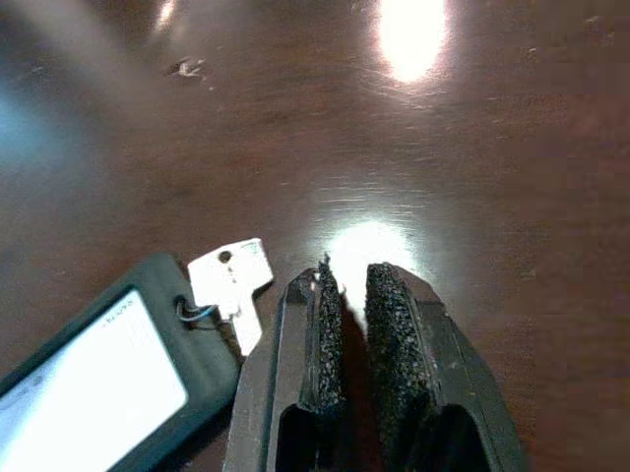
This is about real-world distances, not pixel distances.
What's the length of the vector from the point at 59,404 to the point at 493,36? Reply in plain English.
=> approx 0.198 metres
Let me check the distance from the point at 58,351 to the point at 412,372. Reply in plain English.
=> Approximately 0.122 metres.
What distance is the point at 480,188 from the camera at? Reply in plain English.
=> About 0.122 metres.
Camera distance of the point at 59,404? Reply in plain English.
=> 0.121 metres, roughly.
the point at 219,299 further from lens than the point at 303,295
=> Yes.
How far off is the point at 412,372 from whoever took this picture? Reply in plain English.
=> The point at 412,372 sits about 0.070 metres away.
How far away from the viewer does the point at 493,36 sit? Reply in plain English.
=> It's roughly 0.149 metres from the lens.
